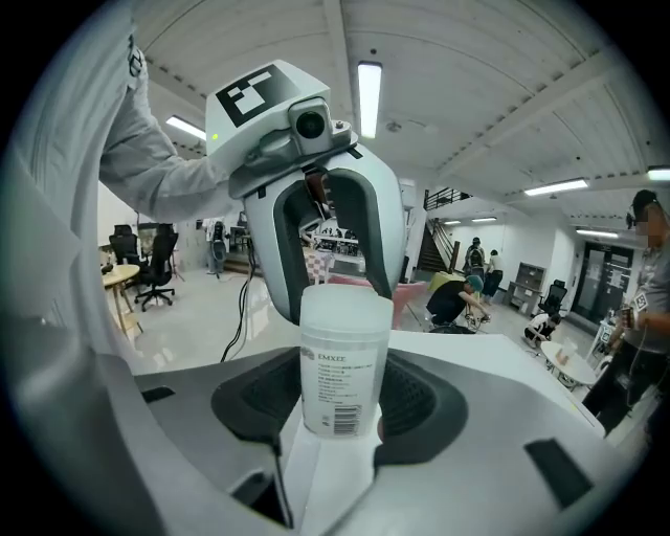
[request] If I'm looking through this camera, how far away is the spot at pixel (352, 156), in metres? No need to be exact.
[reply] 0.10 metres
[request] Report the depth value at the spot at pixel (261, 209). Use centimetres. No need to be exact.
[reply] 10 centimetres
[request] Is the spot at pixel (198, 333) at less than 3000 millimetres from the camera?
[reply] yep
